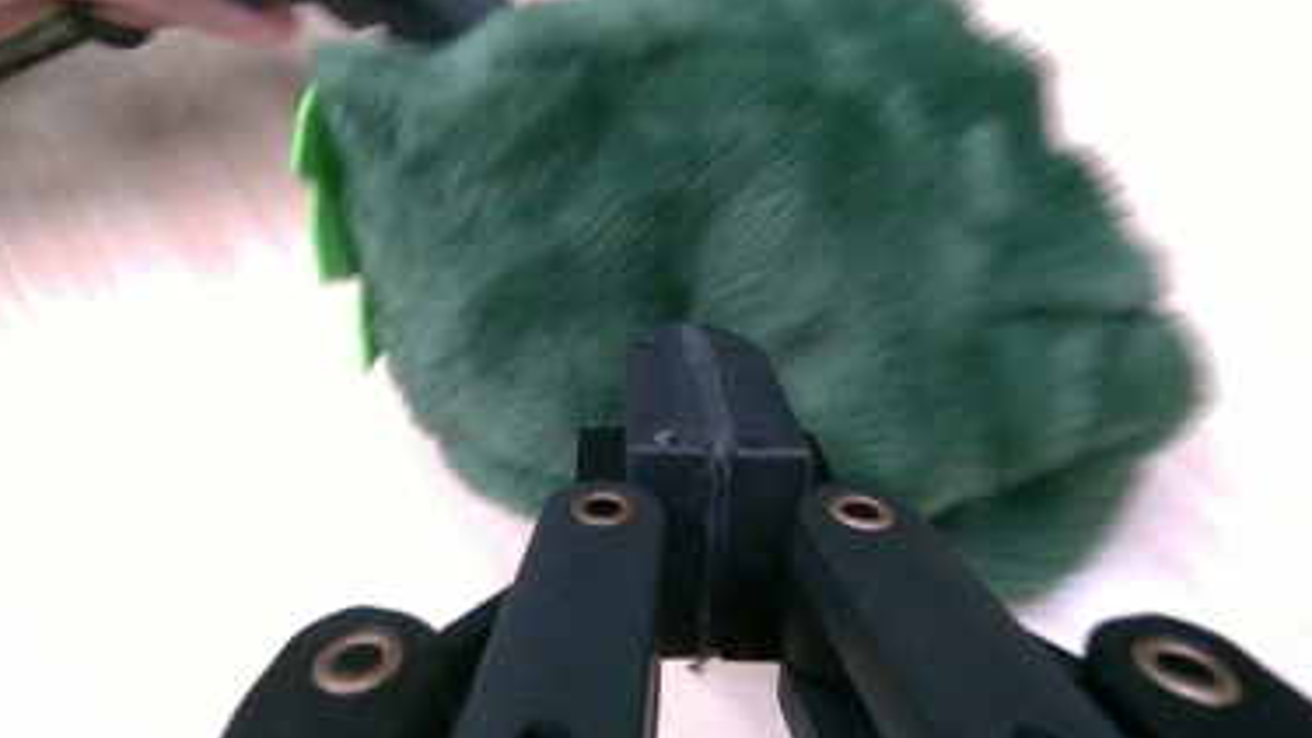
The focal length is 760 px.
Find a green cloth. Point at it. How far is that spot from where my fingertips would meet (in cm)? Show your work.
Where the fingertips would meet: at (671, 372), depth ≈ 11.2 cm
Green cloth: at (701, 197), depth ≈ 13.9 cm
Ahead = object depth - fingertip depth = 13.9 - 11.2 = 2.7 cm
Right of the fingertips ≈ 0.8 cm
Down from the fingertips ≈ -3.0 cm
Straight-line distance = √(ahead² + right² + down²) = √(2.7² + 0.8² + (-3.0)²) = 4.1 cm
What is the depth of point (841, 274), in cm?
13.9
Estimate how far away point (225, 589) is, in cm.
16.5
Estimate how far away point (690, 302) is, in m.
0.13
